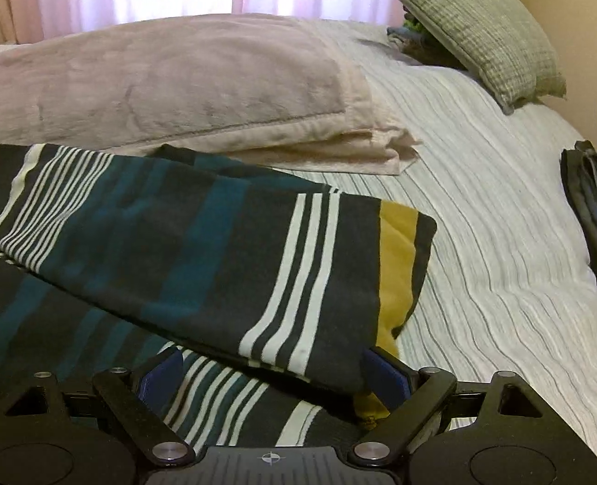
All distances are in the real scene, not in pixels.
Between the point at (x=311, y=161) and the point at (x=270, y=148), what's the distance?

4.2 centimetres

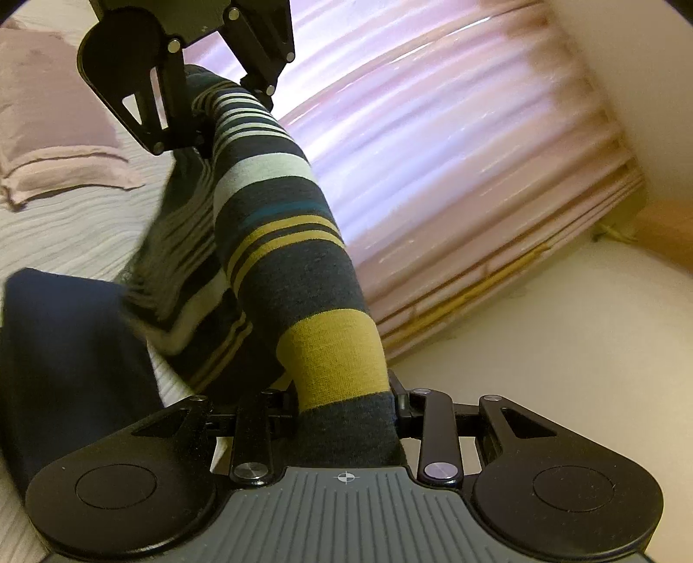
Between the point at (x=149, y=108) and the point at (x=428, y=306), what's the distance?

188.4 centimetres

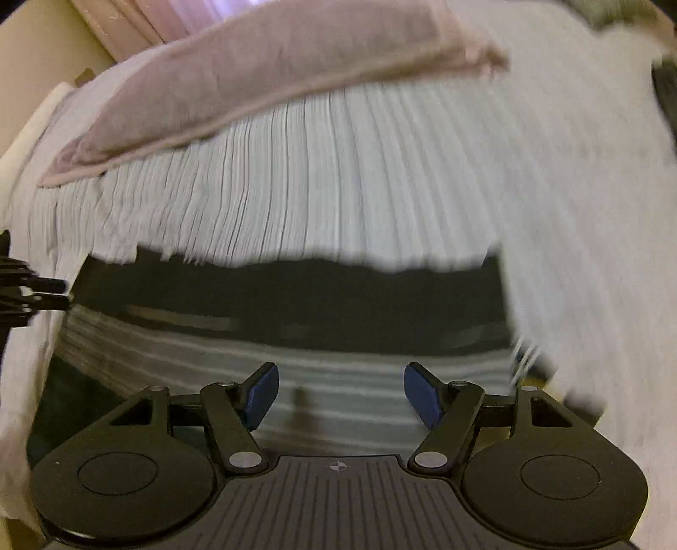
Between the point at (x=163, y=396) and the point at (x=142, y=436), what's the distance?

2.5 centimetres

